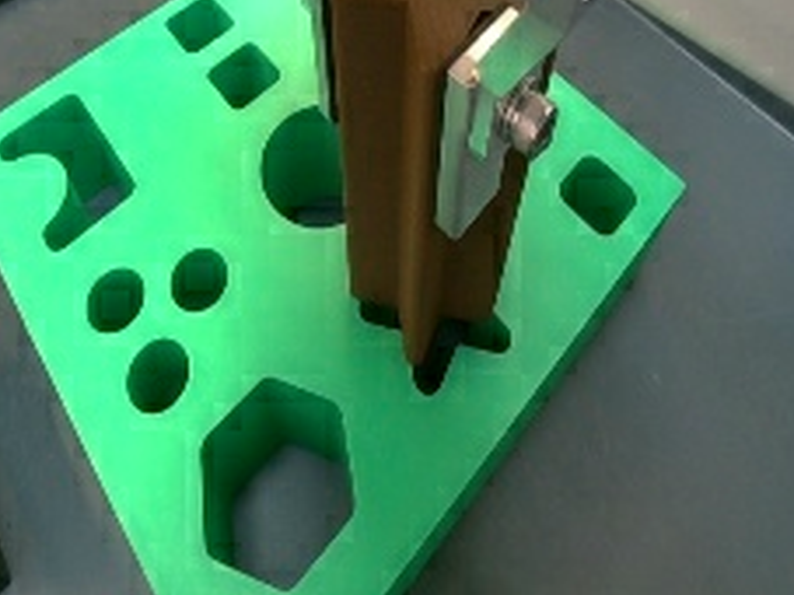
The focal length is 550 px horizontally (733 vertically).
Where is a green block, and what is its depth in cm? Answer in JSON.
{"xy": [141, 211], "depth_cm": 22.5}
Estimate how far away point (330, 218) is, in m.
0.284
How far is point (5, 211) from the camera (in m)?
0.224
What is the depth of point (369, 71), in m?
0.134
